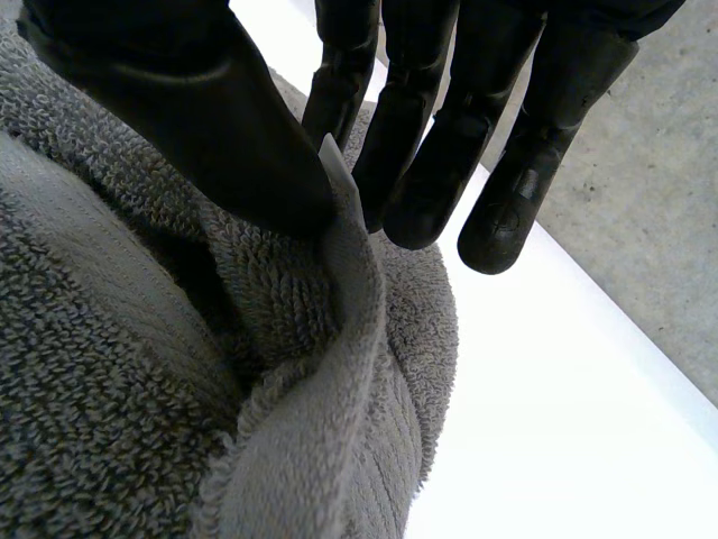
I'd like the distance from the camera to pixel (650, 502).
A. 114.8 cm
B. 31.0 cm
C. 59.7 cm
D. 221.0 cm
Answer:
B.
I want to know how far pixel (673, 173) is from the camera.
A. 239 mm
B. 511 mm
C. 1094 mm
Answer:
B.
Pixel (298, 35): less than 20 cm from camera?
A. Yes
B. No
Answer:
B.
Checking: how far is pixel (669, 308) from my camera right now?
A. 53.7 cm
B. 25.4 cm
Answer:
A.
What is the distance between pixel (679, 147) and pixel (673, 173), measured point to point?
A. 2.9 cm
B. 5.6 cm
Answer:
A.
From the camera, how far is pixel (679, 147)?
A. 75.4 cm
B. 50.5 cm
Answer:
B.
